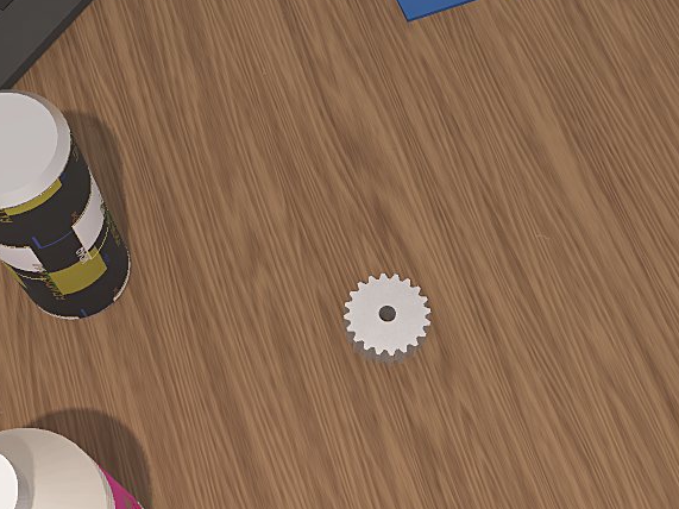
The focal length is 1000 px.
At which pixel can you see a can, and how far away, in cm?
(33, 201), 37.8 cm

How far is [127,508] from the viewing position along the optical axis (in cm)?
39.5

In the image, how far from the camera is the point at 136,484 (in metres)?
0.463

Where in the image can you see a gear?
(391, 307)

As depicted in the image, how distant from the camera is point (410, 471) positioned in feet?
1.531

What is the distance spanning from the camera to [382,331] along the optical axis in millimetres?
474

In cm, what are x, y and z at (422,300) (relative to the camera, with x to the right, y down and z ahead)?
(4.0, 2.2, 48.1)

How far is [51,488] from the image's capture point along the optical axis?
0.332 metres

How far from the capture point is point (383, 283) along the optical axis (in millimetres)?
484

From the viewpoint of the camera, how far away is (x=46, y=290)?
1.489 feet

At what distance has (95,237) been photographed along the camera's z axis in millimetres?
437
